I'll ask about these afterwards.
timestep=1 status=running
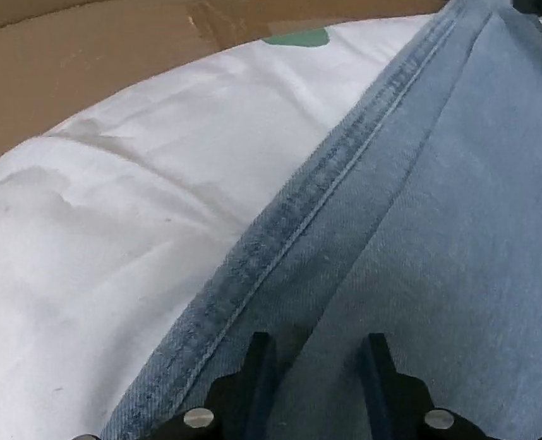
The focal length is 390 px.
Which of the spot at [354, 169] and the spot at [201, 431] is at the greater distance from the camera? spot at [354, 169]
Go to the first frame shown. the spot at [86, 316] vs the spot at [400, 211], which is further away spot at [400, 211]
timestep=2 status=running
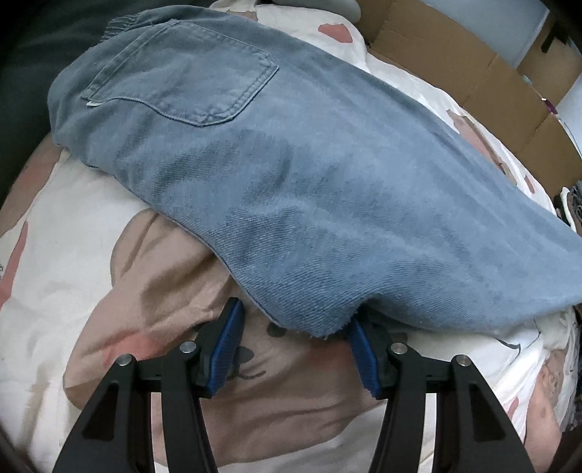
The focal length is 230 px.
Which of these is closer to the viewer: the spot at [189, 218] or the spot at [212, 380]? spot at [212, 380]
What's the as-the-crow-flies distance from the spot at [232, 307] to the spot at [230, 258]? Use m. 0.027
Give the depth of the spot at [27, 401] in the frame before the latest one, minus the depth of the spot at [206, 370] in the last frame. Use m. 0.026
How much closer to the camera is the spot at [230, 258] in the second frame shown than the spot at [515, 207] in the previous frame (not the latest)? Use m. 0.044
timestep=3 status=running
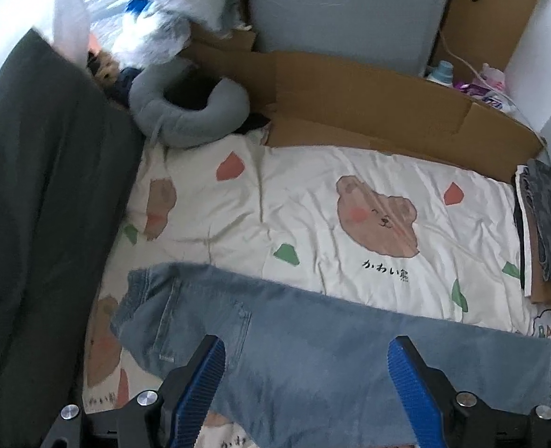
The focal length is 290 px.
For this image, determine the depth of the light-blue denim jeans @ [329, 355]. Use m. 0.466
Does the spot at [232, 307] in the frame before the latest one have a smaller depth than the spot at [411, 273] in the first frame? yes
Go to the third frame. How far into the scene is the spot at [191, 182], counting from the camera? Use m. 0.647
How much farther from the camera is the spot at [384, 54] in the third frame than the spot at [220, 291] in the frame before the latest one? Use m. 0.497
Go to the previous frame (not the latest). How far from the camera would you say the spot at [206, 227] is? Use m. 0.124
